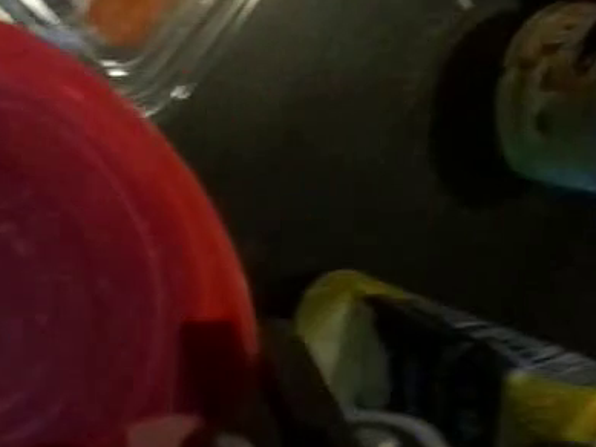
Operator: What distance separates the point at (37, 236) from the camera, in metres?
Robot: 0.189 m
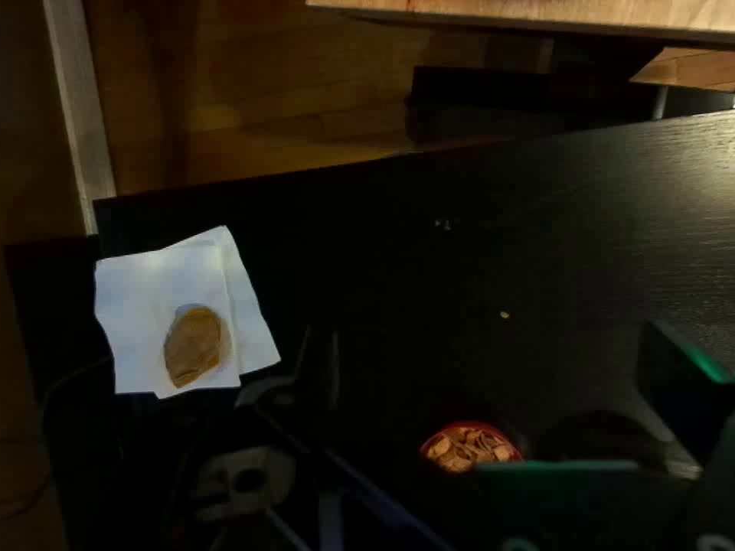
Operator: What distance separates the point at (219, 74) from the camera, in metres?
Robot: 1.517 m
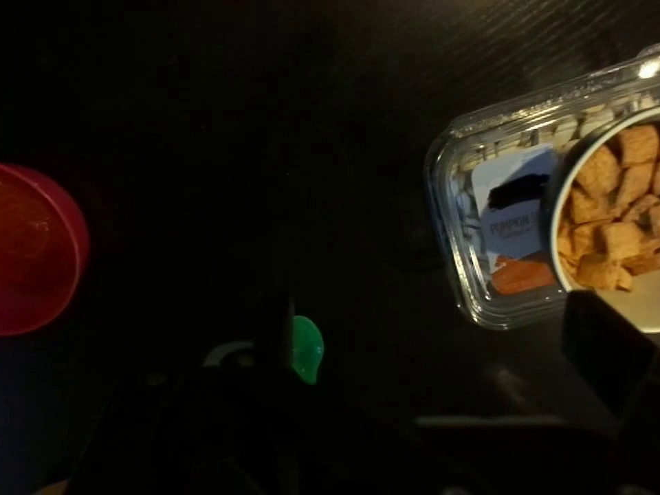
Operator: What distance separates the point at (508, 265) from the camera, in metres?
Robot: 0.317 m
